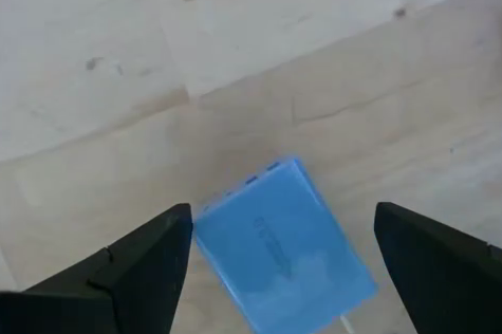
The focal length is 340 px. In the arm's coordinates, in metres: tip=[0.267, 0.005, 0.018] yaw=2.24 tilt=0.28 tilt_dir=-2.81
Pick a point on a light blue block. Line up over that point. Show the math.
Light blue block: at (285, 252)
Where the gripper would land: (281, 214)
Error right in the image ≈ 0.001 m
Error up in the image ≈ -0.011 m
Image right, in the arm's axes = (cos(yaw), sin(yaw)) = (cos(2.24), sin(2.24)) = (-0.620, 0.784)
Image up, in the arm's axes = (-sin(yaw), cos(yaw)) = (-0.784, -0.620)
Move = error right * image right + error up * image up = 0.001 * (-0.620, 0.784) + (-0.011) * (-0.784, -0.620) = (0.008, 0.008) m
Target = tip + move = (0.267, 0.005) + (0.008, 0.008) = (0.275, 0.013) m
Distance to move = sqrt(0.008^2 + 0.008^2) = 0.011 m
Lined up before moving (within 0.02 m)? 0.011 < 0.02, so yes
